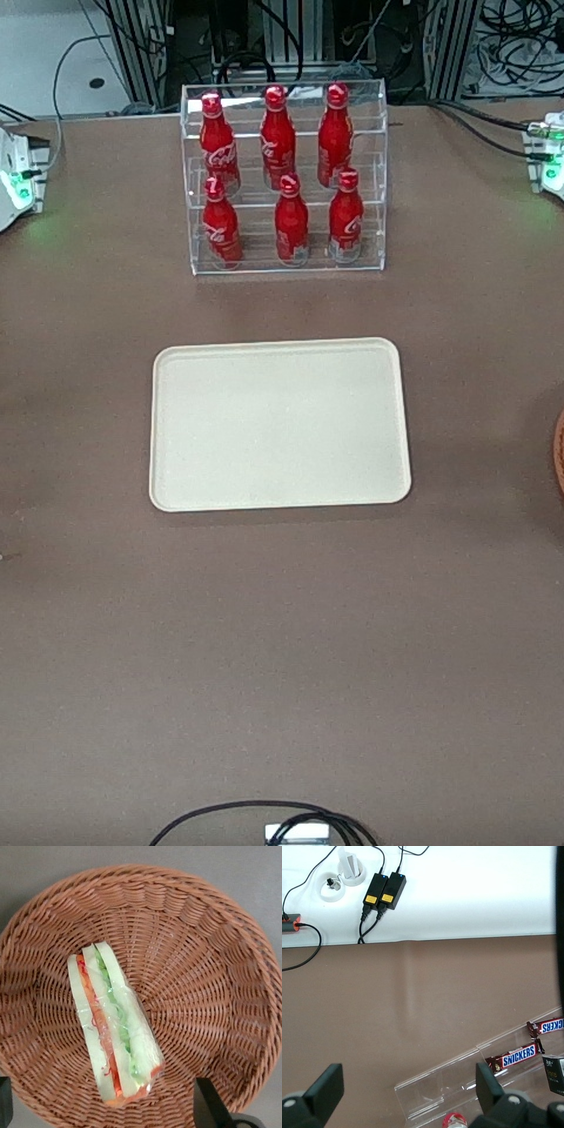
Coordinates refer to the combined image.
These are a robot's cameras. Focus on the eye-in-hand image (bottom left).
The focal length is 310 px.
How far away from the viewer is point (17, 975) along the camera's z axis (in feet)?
1.013

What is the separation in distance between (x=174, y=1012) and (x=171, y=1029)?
20 mm

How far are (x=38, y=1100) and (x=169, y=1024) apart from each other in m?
0.163

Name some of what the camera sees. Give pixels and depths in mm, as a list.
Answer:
- sandwich (113,1022): 261 mm
- basket (214,946): 316 mm

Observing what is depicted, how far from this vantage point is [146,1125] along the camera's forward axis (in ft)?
1.136

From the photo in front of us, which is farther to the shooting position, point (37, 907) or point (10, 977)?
point (10, 977)

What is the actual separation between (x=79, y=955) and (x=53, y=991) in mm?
56

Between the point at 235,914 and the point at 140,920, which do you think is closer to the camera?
the point at 235,914

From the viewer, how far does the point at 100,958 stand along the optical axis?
294mm

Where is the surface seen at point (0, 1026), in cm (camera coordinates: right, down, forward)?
(-14.3, 4.0, 30.9)

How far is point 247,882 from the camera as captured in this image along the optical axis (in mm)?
313

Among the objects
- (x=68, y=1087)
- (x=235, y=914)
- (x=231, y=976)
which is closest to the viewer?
(x=235, y=914)

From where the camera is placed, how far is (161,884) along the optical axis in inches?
10.49

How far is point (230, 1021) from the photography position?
0.339 metres

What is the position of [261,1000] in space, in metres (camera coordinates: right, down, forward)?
(0.113, 0.013, 0.297)

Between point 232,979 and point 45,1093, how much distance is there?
0.775ft

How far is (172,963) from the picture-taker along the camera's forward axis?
32.1 centimetres

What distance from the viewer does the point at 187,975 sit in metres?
0.323
